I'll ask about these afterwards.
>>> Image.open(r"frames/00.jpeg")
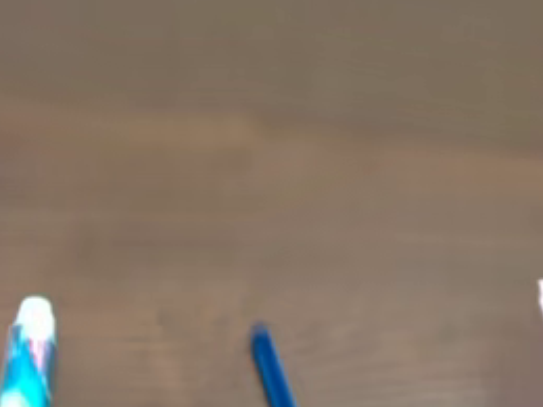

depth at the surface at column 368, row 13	56.4 cm
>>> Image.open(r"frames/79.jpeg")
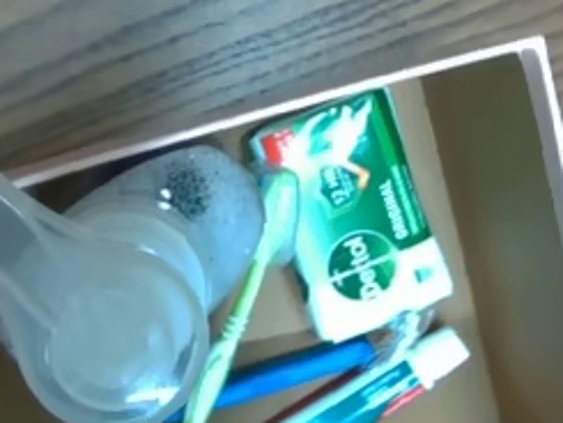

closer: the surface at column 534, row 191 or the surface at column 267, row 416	the surface at column 534, row 191
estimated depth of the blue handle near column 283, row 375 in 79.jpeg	30.6 cm
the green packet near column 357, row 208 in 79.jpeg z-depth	28.4 cm
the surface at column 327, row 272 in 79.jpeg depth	28.8 cm
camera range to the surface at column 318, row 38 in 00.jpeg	58.3 cm
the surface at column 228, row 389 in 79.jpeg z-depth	30.3 cm
